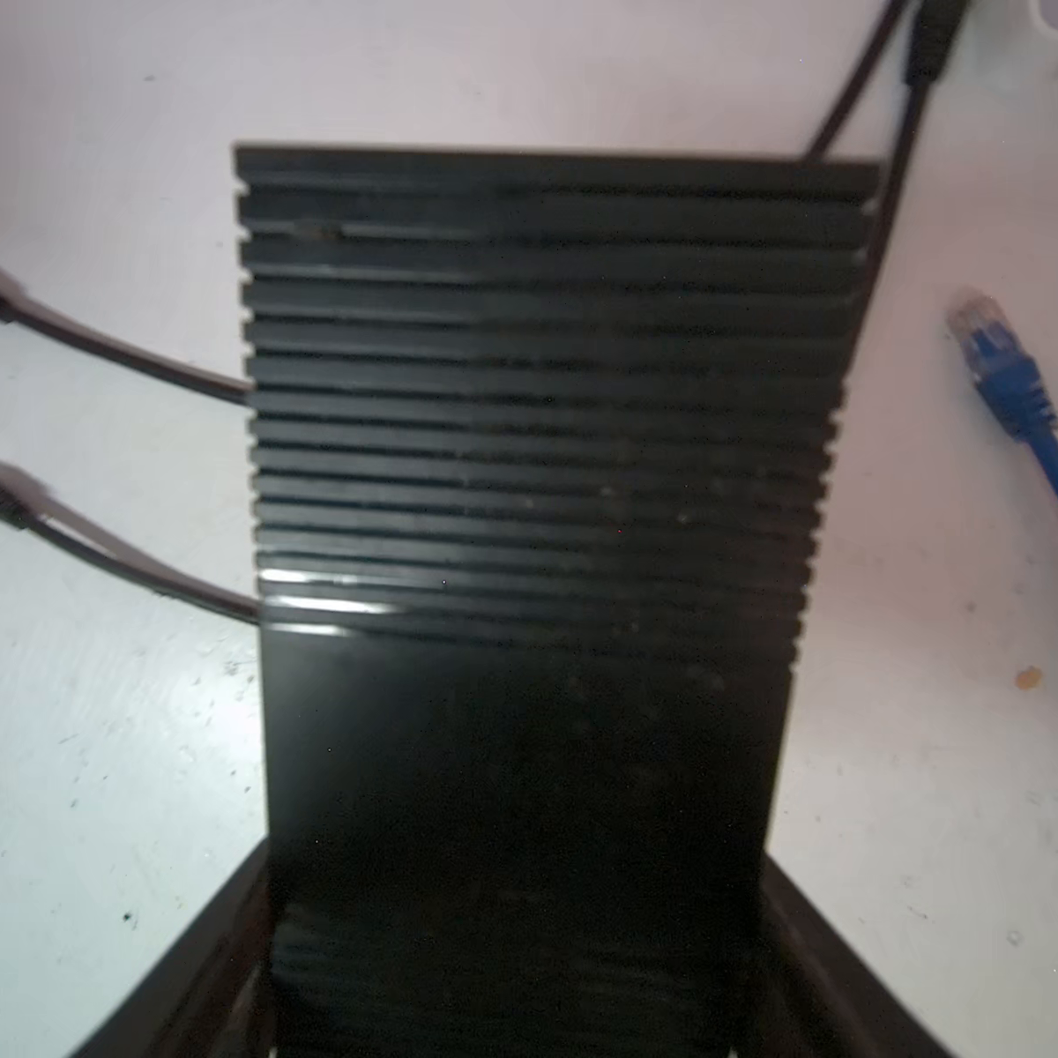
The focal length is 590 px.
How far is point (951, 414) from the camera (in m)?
0.192
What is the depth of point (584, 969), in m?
0.078
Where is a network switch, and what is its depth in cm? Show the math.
Pixel: (532, 413)
Edge pixels: (260, 601), (805, 601)
Size in the image = 805 - 260 = 545 px
Actual size: about 6.3 cm
Depth = focal length * actual size / size in the image = 590 * 6.3 / 545 = 6.8 cm
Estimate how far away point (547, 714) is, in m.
0.071
